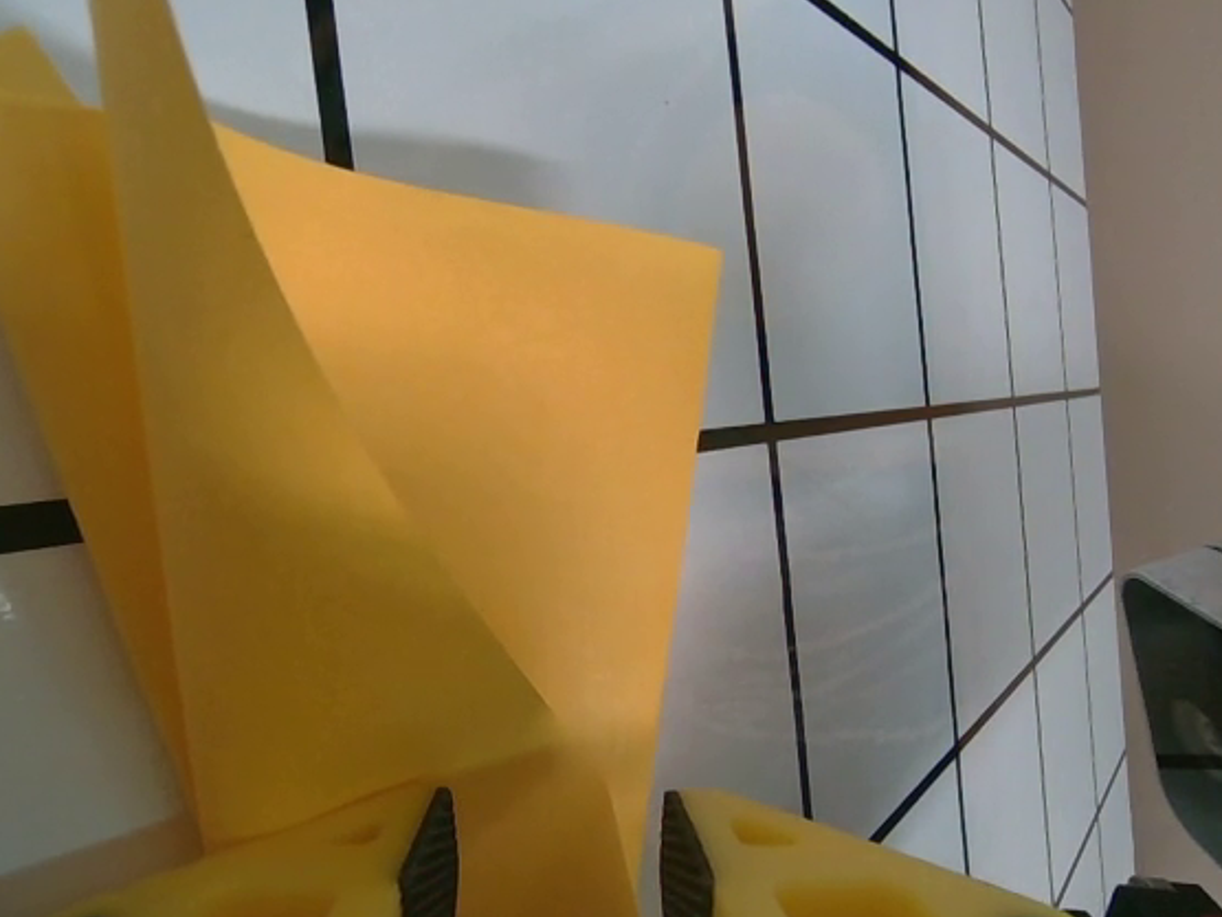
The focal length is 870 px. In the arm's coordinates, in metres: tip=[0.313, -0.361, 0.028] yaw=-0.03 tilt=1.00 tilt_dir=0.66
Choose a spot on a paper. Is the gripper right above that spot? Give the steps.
Paper: pixel (420, 465)
Spot straight below the gripper: (491, 813)
Gap right in the picture ≈ -0.008 m
Gap up in the picture ≈ 0.040 m
Picture right, in the arm's axes = (cos(yaw), sin(yaw)) = (cos(-0.03), sin(-0.03)) = (1.000, -0.030)
Picture up, in the arm's axes = (-sin(yaw), cos(yaw)) = (0.030, 1.000)
Move = gap right × picture right + gap up × picture up = -0.008 × (1.000, -0.030) + 0.040 × (0.030, 1.000) = (-0.007, 0.040) m
New position = tip + move = (0.313, -0.361) + (-0.007, 0.040) = (0.306, -0.321) m
Distance to move = √((-0.007)² + 0.040²) = 0.041 m
Lined up (within 0.02 m)? 0.041 ≥ 0.02, so no
